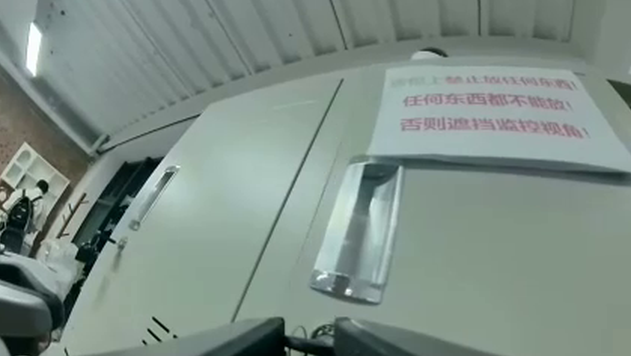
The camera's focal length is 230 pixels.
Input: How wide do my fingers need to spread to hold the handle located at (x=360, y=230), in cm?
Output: 4.2 cm.
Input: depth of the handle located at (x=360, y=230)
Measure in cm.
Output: 13.9 cm.
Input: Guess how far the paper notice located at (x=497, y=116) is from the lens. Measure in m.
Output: 0.143 m.
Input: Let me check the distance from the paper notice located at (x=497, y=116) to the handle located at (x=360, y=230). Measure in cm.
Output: 14.6 cm.
